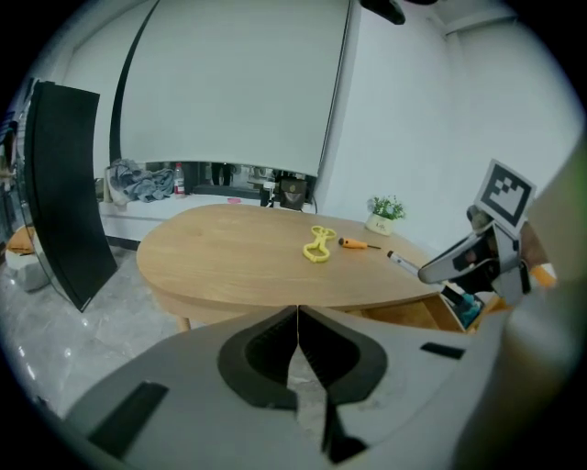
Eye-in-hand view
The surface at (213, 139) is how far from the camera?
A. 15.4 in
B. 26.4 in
B

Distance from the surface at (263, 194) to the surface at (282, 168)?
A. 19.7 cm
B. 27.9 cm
A

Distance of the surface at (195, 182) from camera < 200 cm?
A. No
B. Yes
B

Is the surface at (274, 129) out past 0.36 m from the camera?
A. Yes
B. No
A

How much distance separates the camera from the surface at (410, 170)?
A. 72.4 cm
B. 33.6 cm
A

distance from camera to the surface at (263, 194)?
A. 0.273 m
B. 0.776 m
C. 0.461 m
B

